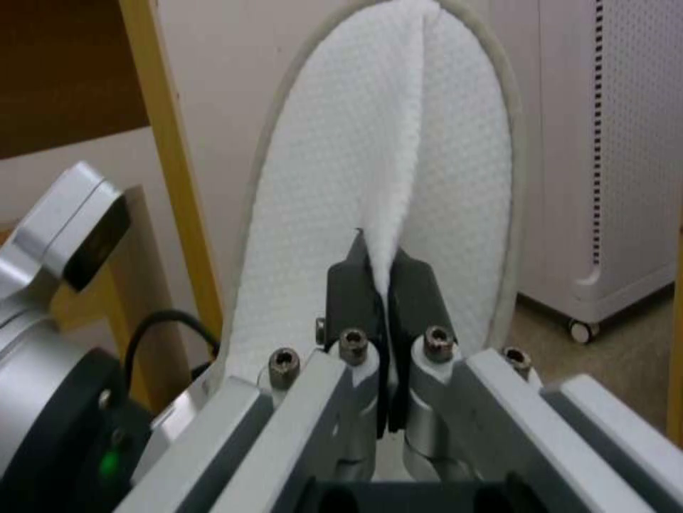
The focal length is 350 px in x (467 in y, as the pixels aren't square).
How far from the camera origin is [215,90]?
38.52 inches

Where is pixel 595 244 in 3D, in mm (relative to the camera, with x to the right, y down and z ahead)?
(559, -18, 757)

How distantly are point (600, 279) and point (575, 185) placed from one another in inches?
6.78

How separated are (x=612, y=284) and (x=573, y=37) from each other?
16.59 inches

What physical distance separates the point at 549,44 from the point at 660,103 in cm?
25.8

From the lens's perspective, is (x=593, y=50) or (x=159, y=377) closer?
(x=159, y=377)

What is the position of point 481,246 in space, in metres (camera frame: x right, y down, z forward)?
(0.057, -0.003, 0.140)

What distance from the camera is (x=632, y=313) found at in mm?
870

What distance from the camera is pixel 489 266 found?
140mm

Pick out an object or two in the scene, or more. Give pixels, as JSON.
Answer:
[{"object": "slipper", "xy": [334, 184]}]

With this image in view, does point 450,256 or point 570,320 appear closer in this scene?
point 450,256

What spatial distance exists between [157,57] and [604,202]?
84.3 cm

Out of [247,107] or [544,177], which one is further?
[247,107]

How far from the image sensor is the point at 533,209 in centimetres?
85.9

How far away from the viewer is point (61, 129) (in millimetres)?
589

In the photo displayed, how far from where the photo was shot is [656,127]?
74.3 cm

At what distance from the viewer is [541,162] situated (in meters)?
0.817

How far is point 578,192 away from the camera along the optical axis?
748mm
